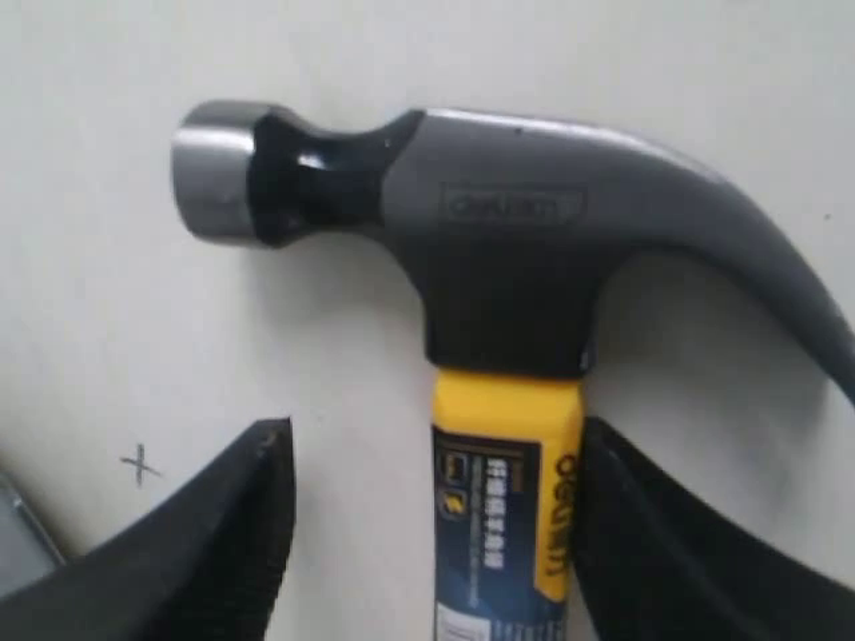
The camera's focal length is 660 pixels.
I want to know the distance between the gripper fingertips and the hammer. Give it in cm. Format: JSON -> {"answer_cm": 5.3}
